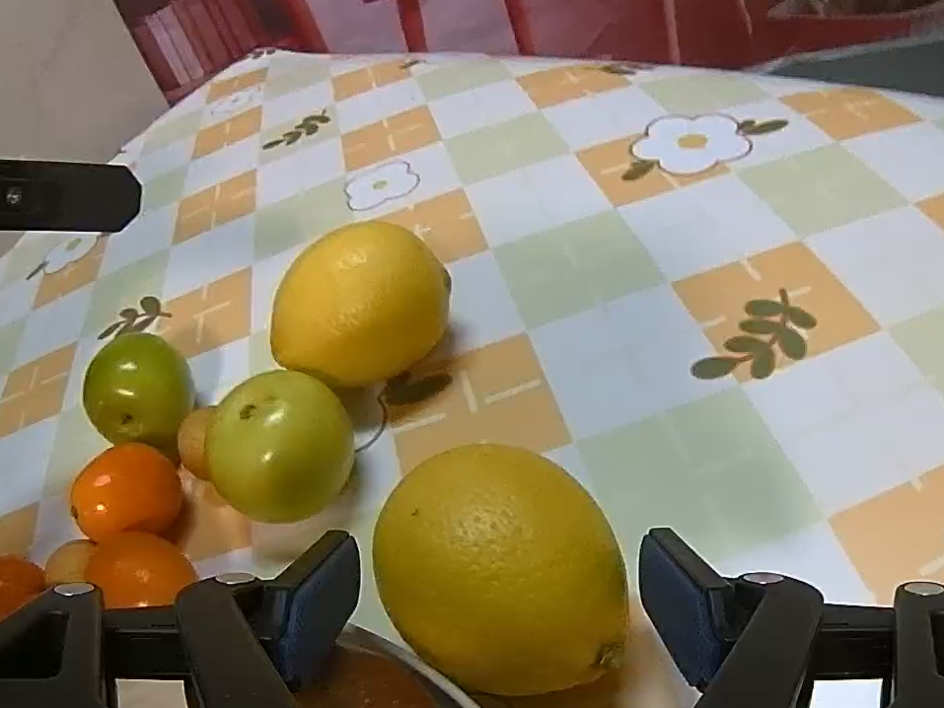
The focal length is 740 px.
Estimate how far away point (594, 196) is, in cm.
31.1
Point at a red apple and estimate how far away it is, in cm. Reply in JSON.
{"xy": [373, 697], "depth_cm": 12.4}
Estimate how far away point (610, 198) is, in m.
0.31
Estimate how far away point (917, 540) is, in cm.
16.9
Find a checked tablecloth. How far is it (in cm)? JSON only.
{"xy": [829, 293], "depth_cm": 23.6}
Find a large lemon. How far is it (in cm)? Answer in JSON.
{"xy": [499, 568], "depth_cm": 14.4}
